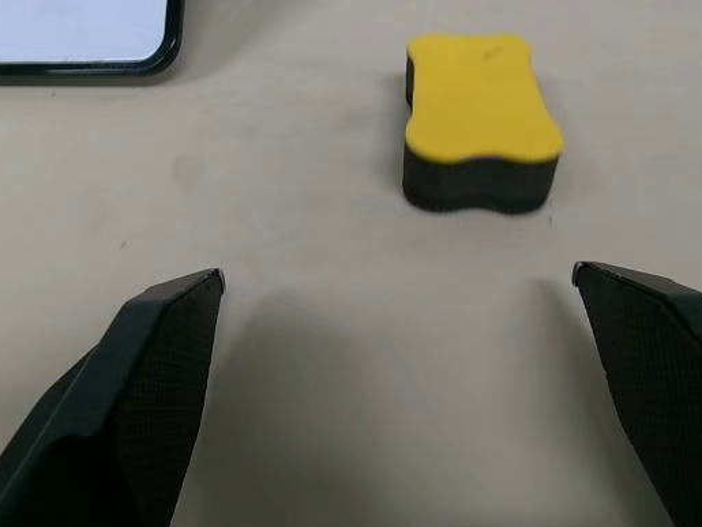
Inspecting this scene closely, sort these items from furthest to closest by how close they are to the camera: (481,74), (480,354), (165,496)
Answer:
(481,74) > (480,354) > (165,496)

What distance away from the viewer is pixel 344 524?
0.086 m

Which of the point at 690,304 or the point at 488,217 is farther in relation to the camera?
the point at 488,217

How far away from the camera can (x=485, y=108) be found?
127mm

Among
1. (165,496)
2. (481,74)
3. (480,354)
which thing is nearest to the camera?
(165,496)

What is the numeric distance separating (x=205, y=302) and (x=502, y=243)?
0.071 meters

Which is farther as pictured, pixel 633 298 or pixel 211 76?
pixel 211 76

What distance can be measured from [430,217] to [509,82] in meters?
0.040

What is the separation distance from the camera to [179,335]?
0.078 meters

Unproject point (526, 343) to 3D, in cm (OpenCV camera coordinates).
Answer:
(3.5, 1.6, 10.7)

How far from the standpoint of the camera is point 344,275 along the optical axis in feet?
0.391

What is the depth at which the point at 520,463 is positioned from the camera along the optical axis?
0.302 feet

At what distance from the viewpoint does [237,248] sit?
4.91 inches

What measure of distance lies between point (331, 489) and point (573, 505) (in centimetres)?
3.9

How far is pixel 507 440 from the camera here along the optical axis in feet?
0.310

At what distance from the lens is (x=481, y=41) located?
0.146 metres

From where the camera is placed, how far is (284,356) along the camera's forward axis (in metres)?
0.105

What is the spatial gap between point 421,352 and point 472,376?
0.011 m

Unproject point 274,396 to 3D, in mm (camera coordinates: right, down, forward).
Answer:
(-14, 24, 99)

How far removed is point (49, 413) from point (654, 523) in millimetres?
86

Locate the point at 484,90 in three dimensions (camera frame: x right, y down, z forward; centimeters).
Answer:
(3.3, -4.3, 13.2)

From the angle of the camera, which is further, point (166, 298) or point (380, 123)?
point (380, 123)

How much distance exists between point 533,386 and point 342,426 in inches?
1.42
